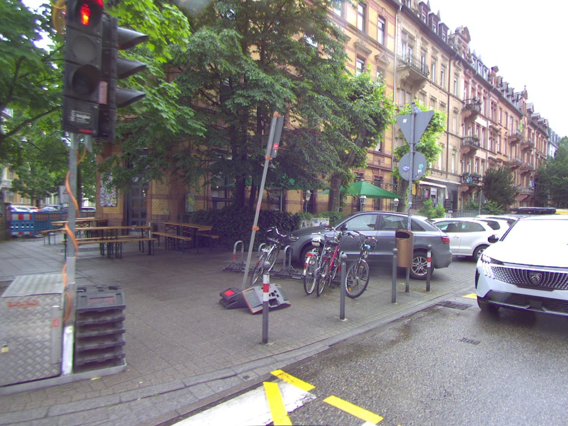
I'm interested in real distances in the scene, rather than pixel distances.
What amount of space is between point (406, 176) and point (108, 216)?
1228cm

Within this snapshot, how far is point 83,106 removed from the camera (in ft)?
10.3

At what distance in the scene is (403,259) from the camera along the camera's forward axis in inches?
267

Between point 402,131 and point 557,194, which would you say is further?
point 557,194

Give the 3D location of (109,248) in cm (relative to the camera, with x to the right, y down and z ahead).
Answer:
(-501, 98, 1015)

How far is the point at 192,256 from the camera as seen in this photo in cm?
969

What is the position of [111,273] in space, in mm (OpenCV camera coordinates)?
(-3512, 1191, 7168)

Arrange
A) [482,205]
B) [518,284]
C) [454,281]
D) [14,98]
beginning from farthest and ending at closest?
[482,205] → [454,281] → [14,98] → [518,284]

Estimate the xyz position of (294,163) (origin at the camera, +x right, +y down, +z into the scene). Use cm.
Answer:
(31, -149, 1096)

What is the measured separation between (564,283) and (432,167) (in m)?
28.2

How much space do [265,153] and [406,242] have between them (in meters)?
3.44

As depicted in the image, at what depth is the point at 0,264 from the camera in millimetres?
8021

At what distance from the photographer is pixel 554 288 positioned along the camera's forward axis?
4.65 m

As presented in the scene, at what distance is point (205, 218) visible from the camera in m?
12.1

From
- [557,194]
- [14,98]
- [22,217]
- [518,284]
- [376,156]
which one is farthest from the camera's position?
[557,194]

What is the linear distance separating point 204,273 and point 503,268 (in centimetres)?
557

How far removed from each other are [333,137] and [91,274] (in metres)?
8.23

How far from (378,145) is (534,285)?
21.0m

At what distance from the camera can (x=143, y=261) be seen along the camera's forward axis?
8.73 m

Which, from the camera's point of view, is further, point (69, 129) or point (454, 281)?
point (454, 281)

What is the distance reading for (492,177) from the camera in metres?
34.6

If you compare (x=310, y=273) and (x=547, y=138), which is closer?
(x=310, y=273)

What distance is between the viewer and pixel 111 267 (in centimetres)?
785
